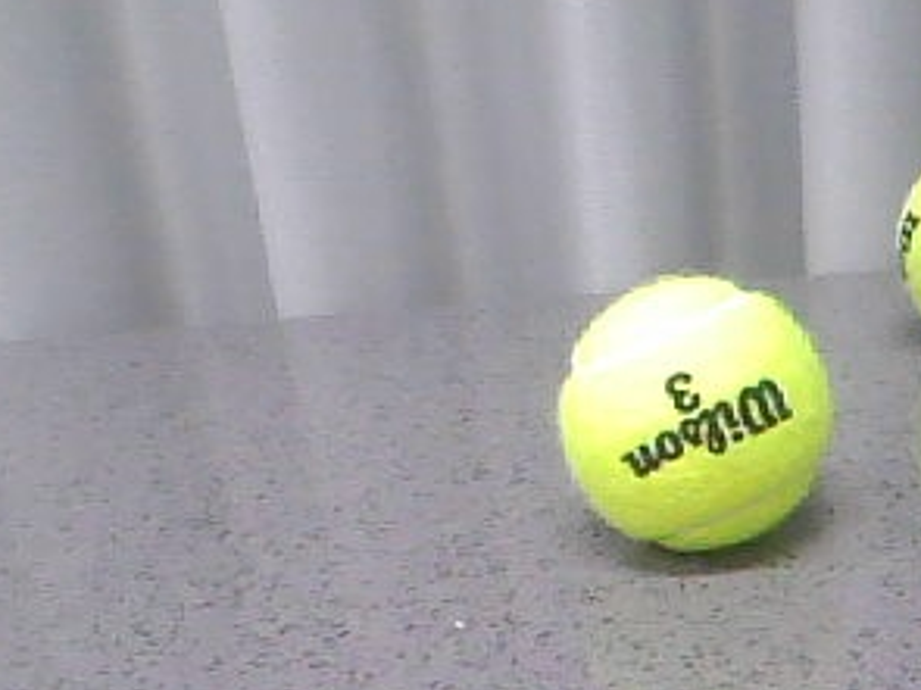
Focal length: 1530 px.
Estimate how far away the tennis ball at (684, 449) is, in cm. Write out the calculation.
True size ≈ 6.6 cm
Edge pixels: (657, 541), (734, 284)
Size in the image = √((734 - 657)² + (541 - 284)²) = 268 px
Depth = focal length · true size / size in the image = 1530 · 6.6 / 268 = 37.7 cm
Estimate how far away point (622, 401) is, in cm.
36.4
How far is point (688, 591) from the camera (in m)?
0.373
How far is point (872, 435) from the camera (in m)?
0.462
